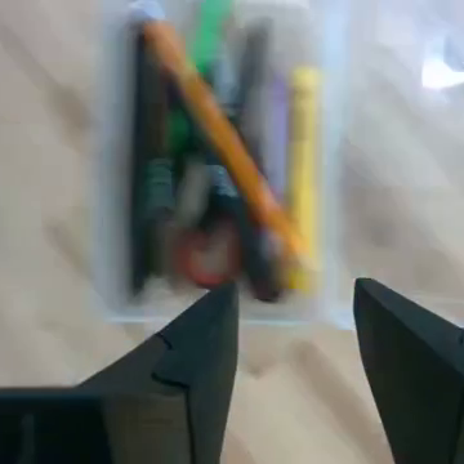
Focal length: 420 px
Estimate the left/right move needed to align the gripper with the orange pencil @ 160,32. Approximately 3.1 inches left.
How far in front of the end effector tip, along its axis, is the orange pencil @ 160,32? 7.9 inches from the fingertips.
